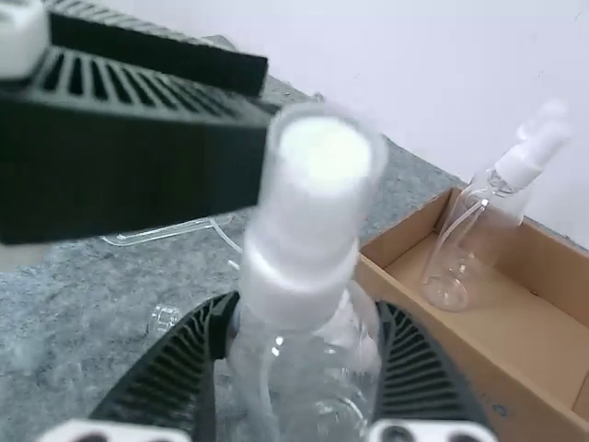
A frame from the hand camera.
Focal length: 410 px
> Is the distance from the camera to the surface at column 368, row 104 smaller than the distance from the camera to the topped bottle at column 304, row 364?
No
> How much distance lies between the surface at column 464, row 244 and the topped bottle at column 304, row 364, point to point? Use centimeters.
Approximately 21.8 centimeters
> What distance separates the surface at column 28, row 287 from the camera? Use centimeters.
Approximately 26.0 centimeters
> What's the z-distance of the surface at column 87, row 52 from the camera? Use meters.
Approximately 0.098 meters
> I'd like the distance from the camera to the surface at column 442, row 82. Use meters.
Approximately 0.455 meters
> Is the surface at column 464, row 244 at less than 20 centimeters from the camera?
No
